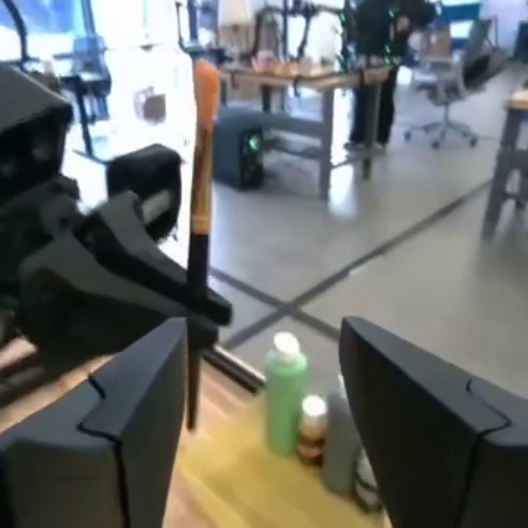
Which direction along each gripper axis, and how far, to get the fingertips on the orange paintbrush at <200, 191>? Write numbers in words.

one inch left, one inch up, three inches forward

